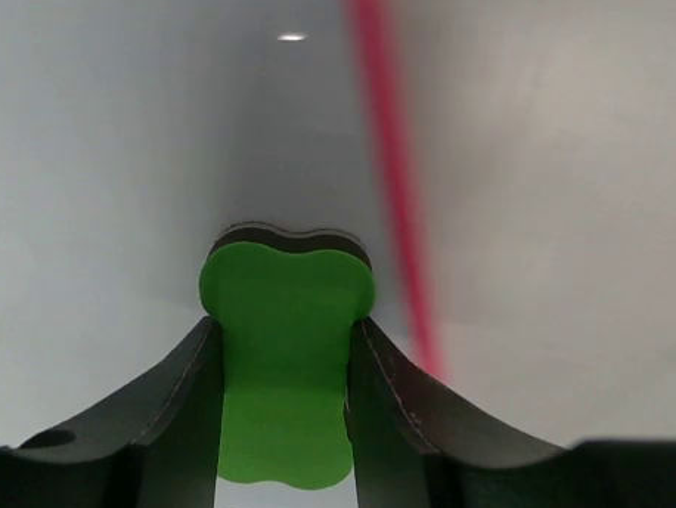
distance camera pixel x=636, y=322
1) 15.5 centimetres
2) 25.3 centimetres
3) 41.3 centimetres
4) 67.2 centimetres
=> 1
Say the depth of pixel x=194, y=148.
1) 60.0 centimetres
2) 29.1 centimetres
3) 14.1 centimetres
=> 3
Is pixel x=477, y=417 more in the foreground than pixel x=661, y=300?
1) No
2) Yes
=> 2
